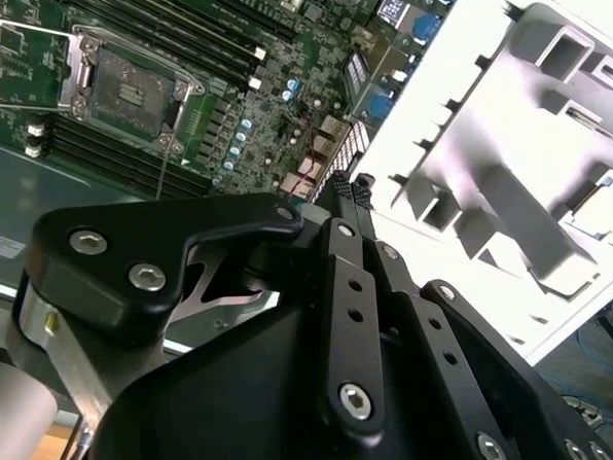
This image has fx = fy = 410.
viewer distance to the spot at pixel (x=3, y=7): 29.5 centimeters
the table @ (x=421, y=112) observed depth: 35.0 centimeters
the spot at pixel (x=559, y=100) depth estimate: 32.2 centimeters
